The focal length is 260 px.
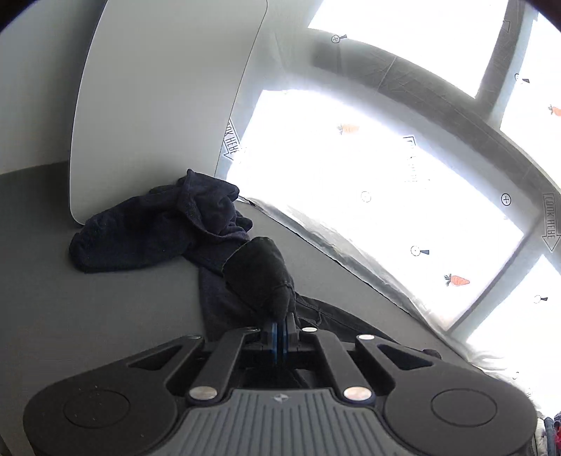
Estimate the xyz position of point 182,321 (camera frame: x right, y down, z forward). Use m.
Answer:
(-0.137, 0.090, 0.345)

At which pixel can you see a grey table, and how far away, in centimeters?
[87, 315], 27.5 centimeters

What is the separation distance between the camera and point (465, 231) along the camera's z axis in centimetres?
51.5

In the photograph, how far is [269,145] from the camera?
0.657m

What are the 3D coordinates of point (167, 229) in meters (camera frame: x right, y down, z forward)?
(-0.196, -0.048, 0.430)

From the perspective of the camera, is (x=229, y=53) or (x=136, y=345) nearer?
(x=136, y=345)

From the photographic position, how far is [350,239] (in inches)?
27.23

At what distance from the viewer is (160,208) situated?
43.2 cm

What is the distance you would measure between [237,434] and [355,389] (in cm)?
3.3

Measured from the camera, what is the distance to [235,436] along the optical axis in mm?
47

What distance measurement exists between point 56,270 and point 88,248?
67mm

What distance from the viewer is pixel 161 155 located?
0.469m

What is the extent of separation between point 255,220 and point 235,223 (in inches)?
5.72

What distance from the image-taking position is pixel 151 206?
16.69 inches

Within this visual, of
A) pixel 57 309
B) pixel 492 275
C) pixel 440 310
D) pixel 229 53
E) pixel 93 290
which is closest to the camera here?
pixel 57 309

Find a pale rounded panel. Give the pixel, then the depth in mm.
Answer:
[157, 98], 383 mm

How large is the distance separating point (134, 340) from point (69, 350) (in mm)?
92

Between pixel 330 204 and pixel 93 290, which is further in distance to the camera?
pixel 330 204

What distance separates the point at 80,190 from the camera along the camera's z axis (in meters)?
0.351
